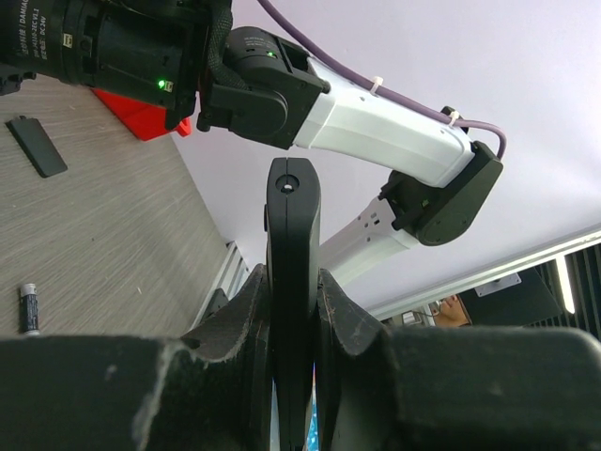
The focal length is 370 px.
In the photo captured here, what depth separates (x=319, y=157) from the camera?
797 mm

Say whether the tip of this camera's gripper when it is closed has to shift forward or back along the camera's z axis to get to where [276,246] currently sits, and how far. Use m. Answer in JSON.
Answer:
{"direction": "back", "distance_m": 0.059}

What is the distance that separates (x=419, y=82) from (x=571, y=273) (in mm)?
3568

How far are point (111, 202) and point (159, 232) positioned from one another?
0.10 metres

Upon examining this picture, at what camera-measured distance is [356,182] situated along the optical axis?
0.82 metres

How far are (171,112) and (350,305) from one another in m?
0.21

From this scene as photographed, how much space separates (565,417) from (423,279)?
919 millimetres

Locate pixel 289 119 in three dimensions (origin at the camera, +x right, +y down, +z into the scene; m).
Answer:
(-0.008, -0.077, 0.265)

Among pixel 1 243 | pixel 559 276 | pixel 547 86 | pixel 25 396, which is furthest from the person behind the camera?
pixel 559 276

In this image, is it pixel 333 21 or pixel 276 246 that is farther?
pixel 333 21

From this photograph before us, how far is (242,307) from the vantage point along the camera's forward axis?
95mm

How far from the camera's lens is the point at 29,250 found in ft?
1.00

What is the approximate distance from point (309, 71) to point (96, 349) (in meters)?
0.27

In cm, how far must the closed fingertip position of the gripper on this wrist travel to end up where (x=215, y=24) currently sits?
15.8

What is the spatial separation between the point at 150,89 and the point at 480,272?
2.781ft

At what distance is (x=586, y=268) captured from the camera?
3.20m

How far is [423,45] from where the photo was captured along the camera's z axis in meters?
0.72

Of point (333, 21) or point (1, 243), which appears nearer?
point (1, 243)

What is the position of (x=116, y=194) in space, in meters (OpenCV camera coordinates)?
(-0.232, -0.042, 0.460)

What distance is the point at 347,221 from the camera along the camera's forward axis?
0.85m

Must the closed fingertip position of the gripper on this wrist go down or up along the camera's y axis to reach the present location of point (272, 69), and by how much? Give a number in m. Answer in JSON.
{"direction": "up", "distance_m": 0.120}

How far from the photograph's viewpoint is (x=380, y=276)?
89.8cm

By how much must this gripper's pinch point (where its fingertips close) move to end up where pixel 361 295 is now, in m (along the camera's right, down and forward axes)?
(0.152, 0.151, 0.767)

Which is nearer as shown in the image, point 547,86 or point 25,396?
point 25,396

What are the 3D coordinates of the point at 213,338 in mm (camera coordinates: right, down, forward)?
(-18, 22, 74)

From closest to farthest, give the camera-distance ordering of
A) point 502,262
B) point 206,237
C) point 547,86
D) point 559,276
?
point 206,237
point 547,86
point 502,262
point 559,276

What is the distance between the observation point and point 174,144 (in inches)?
28.26
